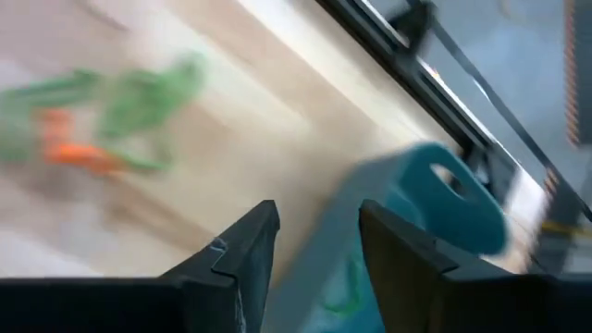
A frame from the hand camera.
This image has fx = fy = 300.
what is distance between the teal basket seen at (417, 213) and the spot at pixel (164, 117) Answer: Just about 25.5cm.
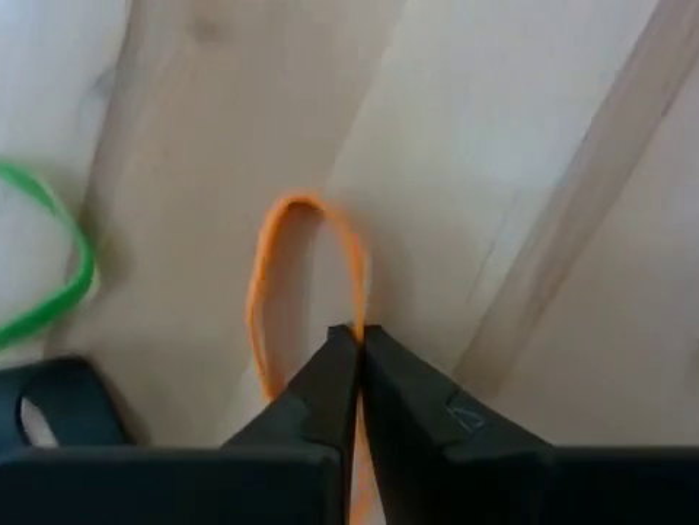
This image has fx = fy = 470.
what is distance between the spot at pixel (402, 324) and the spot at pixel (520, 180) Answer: Just about 3.9cm.
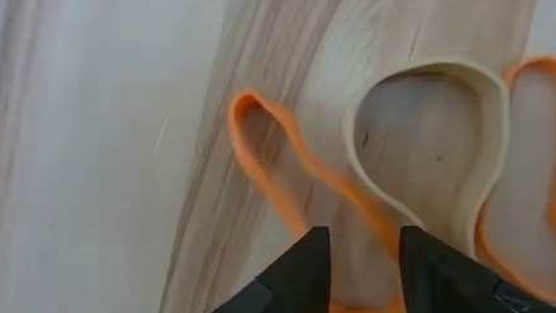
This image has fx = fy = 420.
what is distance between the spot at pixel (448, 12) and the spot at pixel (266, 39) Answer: Just about 5.3cm.
